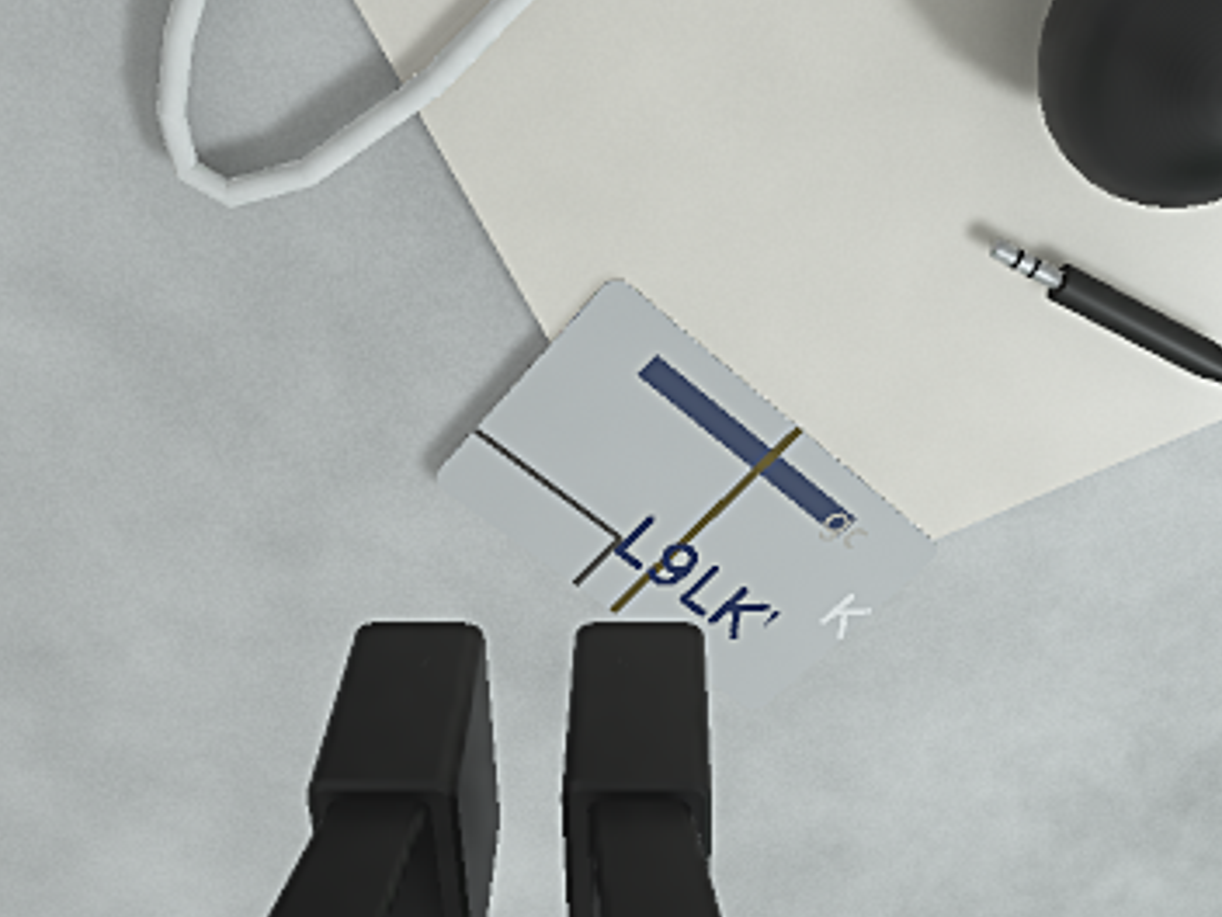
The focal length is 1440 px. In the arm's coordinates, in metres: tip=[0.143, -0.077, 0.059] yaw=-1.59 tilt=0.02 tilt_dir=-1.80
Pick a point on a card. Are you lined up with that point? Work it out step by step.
Card: at (685, 498)
Spot straight below the gripper: (576, 169)
Error right in the picture ≈ 0.019 m
Error up in the picture ≈ -0.063 m
Picture right, in the arm's axes = (cos(yaw), sin(yaw)) = (cos(-1.59), sin(-1.59)) = (-0.019, -1.000)
Picture up, in the arm's axes = (-sin(yaw), cos(yaw)) = (1.000, -0.019)
Move = error right · picture right + error up · picture up = 0.019 · (-0.019, -1.000) + (-0.063) · (1.000, -0.019) = (-0.063, -0.018) m
Goal = tip + move = (0.143, -0.077) + (-0.063, -0.018) = (0.080, -0.095) m
Length of the move = √((-0.063)² + (-0.018)²) = 0.066 m
Lined up (within 0.02 m)? 0.066 ≥ 0.02, so no
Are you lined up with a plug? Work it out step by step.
Plug: at (1126, 317)
Spot straight below the gripper: (576, 169)
Error right in the picture ≈ 0.096 m
Error up in the picture ≈ -0.025 m
Picture right, in the arm's axes = (cos(yaw), sin(yaw)) = (cos(-1.59), sin(-1.59)) = (-0.019, -1.000)
Picture up, in the arm's axes = (-sin(yaw), cos(yaw)) = (1.000, -0.019)
Move = error right · picture right + error up · picture up = 0.096 · (-0.019, -1.000) + (-0.025) · (1.000, -0.019) = (-0.027, -0.096) m
Goal = tip + move = (0.143, -0.077) + (-0.027, -0.096) = (0.116, -0.173) m
Length of the move = √((-0.027)² + (-0.096)²) = 0.100 m
Lined up (within 0.02 m)? 0.100 ≥ 0.02, so no
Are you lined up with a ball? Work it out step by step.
Ball: at (1192, 50)
Spot straight below the gripper: (576, 169)
Error right in the picture ≈ 0.086 m
Error up in the picture ≈ 0.027 m
Picture right, in the arm's axes = (cos(yaw), sin(yaw)) = (cos(-1.59), sin(-1.59)) = (-0.019, -1.000)
Picture up, in the arm's axes = (-sin(yaw), cos(yaw)) = (1.000, -0.019)
Move = error right · picture right + error up · picture up = 0.086 · (-0.019, -1.000) + 0.027 · (1.000, -0.019) = (0.025, -0.087) m
Goal = tip + move = (0.143, -0.077) + (0.025, -0.087) = (0.168, -0.164) m
Length of the move = √(0.025² + (-0.087)²) = 0.091 m
Lined up (within 0.02 m)? 0.091 ≥ 0.02, so no
